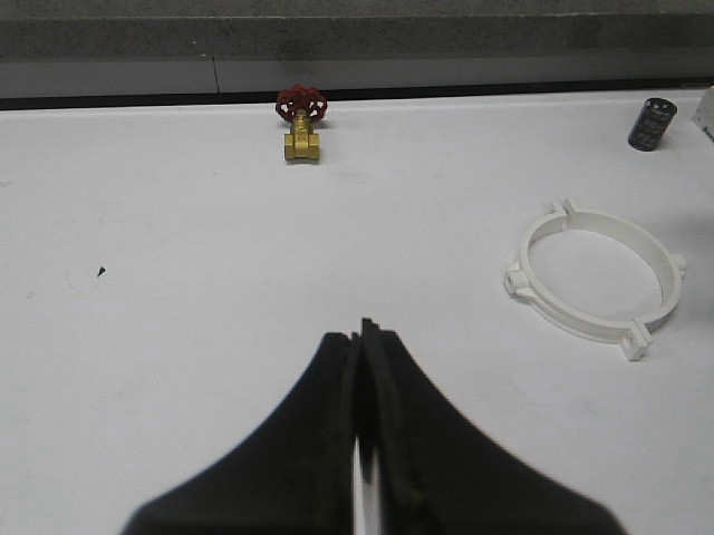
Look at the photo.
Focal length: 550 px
From where this photo was taken, how far away is the point at (269,133)? (Unit: cm) A rough figure will do. Use a full sentence. -> From where the picture was taken, the point at (269,133) is about 56 cm away.
Does the gap between the lens and the point at (605,416) exceed 80 cm? (Y/N) -> N.
how far the point at (605,416) from the point at (555,32)
(Unit: cm) A rough figure will do. Use a full sentence. -> Measured in 3D, the distance from the point at (605,416) to the point at (555,32) is 40 cm.
Estimate, in the real 3D scene, the distance from the point at (644,474) to the point at (312,496). (Unit: cm) A rough figure will do. Use a full sentence. -> The direct distance between the point at (644,474) and the point at (312,496) works out to 35 cm.
Who's closer to the camera, the point at (312,496) or the point at (644,474)? Use a full sentence. -> Of the point at (312,496) and the point at (644,474), the camera is closer to the point at (312,496).
